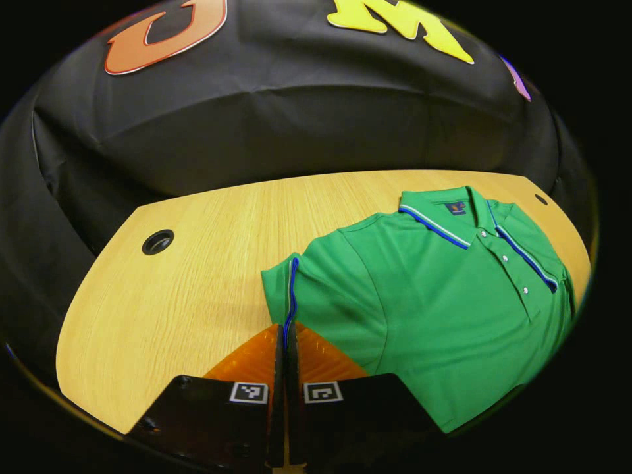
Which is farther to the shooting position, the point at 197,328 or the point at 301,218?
the point at 301,218

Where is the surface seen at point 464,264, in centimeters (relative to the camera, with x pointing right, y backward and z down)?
(14.5, -16.6, 2.8)

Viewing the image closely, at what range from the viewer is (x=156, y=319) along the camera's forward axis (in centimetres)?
12.9

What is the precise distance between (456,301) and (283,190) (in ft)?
0.886

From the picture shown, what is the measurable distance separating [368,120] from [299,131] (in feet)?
0.387

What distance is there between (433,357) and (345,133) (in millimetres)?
346

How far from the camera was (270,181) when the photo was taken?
1.095ft

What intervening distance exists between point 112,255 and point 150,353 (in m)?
0.205

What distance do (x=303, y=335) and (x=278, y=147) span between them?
303 millimetres

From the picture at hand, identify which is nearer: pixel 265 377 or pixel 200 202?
pixel 265 377

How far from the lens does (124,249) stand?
206mm

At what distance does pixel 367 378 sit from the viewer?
0.066m

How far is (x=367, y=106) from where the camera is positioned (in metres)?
0.272

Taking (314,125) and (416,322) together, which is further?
(314,125)

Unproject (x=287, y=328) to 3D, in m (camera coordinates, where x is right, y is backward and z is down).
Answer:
(-0.018, -0.129, 0.070)

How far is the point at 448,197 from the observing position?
0.261 meters

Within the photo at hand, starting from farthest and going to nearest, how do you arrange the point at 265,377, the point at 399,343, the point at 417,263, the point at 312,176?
the point at 312,176 > the point at 417,263 > the point at 399,343 > the point at 265,377

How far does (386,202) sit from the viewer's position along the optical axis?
0.869ft

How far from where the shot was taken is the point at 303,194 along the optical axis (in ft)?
0.951

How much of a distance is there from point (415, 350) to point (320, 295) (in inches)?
3.42

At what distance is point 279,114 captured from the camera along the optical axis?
26.5 cm

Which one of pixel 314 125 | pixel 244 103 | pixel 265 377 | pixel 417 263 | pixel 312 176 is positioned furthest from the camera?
pixel 312 176

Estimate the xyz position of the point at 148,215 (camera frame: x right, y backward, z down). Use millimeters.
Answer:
(-283, -275, -44)
